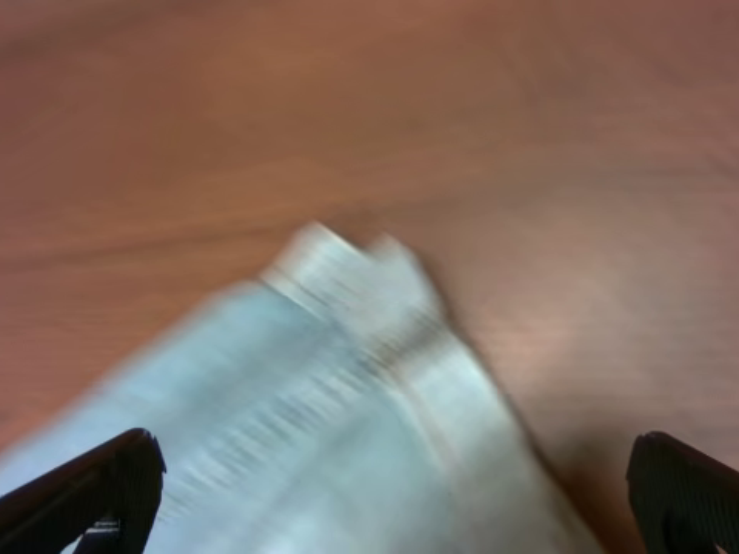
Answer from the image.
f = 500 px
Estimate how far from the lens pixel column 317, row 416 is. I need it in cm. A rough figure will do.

22 cm

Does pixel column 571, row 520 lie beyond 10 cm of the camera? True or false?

True

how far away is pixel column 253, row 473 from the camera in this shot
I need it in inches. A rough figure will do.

9 in

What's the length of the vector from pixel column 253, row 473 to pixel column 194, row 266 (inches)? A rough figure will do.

4 in

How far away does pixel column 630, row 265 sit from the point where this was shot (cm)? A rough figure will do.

18 cm

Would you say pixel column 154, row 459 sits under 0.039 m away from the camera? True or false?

False

